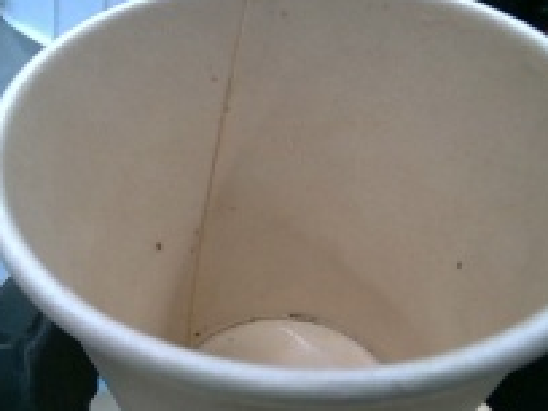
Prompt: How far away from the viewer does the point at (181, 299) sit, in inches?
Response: 5.5

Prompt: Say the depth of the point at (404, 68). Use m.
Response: 0.097

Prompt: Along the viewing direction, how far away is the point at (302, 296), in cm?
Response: 15.2

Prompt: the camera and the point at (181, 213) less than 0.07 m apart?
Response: no

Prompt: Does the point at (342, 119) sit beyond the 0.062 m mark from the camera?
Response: yes

